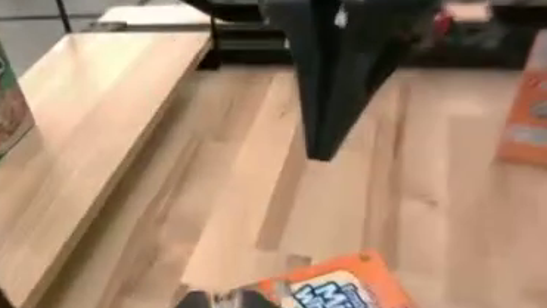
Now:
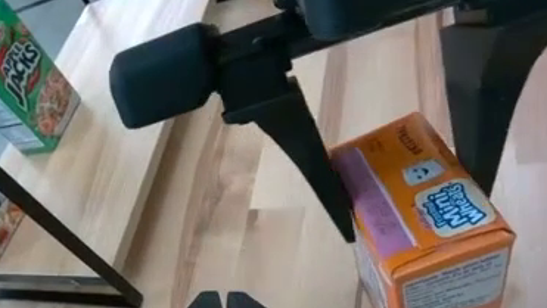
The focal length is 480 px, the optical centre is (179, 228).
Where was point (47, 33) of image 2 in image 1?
[19, 49]
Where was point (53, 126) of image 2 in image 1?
out of view
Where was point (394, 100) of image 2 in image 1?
[342, 209]
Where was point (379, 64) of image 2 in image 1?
[334, 171]
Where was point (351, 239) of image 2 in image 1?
out of view
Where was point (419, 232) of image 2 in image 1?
out of view
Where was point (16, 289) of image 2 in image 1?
out of view
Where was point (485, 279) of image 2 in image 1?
out of view
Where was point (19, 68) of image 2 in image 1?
out of view
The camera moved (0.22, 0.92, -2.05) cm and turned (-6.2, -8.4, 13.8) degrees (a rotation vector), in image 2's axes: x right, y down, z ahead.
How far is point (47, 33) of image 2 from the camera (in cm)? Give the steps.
Match in image 1: (19, 49)
Lens distortion: small
With the camera's turn undone = (19, 49) rotated by (6.2, 8.4, -13.8) degrees = (45, 33)
Disparity in x = 45 - 47 = -2 px, too small to triangulate
Estimated depth: about 294.9 cm
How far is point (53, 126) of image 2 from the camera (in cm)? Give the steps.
Match in image 1: out of view, so can't triangulate
Estimated depth: about 45.4 cm
